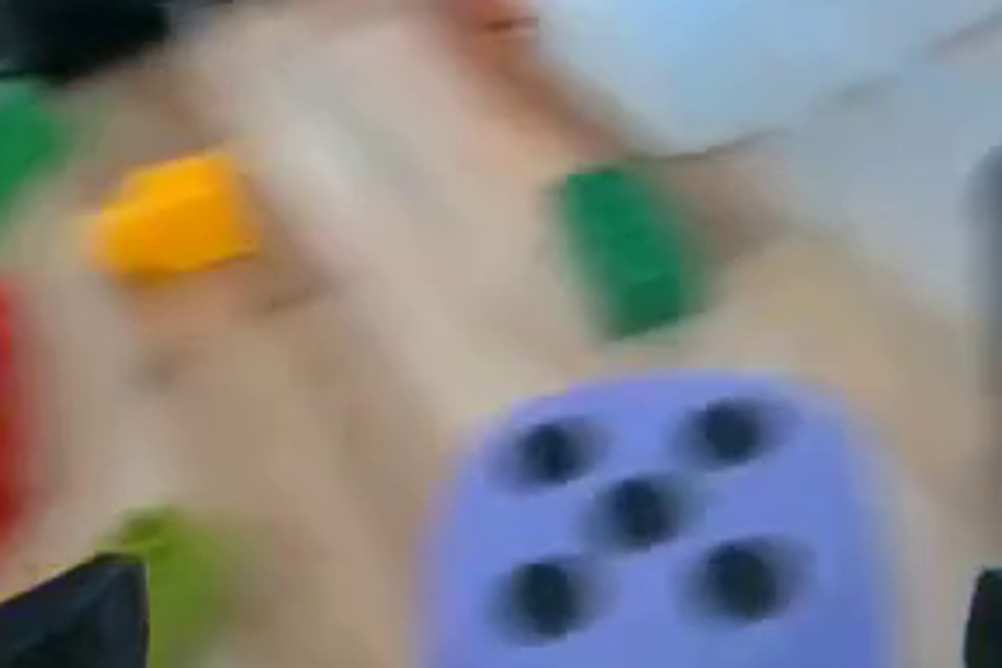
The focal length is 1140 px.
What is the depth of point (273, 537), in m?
0.328
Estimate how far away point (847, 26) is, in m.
0.384
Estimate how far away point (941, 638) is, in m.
0.254
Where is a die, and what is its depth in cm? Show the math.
Pixel: (659, 631)
Edges: (428, 655), (894, 628)
Span in the image = sqrt((894 - 428)**2 + (655 - 628)**2) = 467 px
Real span ~ 7.7 cm
Distance = focal length * real span / span in the image = 1140 * 7.7 / 467 = 18.8 cm
